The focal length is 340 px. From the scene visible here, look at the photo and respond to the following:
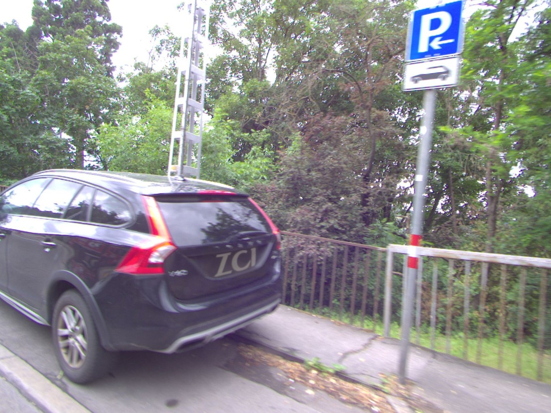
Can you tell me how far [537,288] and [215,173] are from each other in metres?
7.33

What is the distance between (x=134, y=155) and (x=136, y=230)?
8891 millimetres

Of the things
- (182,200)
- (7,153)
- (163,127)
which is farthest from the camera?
(7,153)

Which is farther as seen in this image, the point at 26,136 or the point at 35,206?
the point at 26,136

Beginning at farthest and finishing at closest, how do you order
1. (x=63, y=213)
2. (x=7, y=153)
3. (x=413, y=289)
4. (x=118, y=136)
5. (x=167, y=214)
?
(x=7, y=153) → (x=118, y=136) → (x=413, y=289) → (x=63, y=213) → (x=167, y=214)

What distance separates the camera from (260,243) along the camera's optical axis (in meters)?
2.96

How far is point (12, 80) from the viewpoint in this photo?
14360 mm

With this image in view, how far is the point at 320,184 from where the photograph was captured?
7.30 m

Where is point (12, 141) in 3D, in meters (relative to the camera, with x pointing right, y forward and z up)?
(-10.32, 14.17, 2.44)

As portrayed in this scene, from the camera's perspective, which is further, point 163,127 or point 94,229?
point 163,127

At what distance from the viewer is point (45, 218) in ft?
10.1

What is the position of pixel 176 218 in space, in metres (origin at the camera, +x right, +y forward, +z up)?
(-0.71, 2.53, -0.08)

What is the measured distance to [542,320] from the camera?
522cm

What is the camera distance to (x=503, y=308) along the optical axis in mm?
6119

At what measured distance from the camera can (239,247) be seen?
2.77m

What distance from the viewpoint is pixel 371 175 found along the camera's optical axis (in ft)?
28.5

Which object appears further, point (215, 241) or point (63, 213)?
point (63, 213)

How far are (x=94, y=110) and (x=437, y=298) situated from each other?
1606cm

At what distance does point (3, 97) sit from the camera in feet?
47.0

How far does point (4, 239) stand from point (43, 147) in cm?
1256

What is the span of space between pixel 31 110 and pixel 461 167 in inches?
755

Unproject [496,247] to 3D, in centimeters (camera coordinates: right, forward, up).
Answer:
(447, 657, -81)

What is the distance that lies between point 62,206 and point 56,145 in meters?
13.0
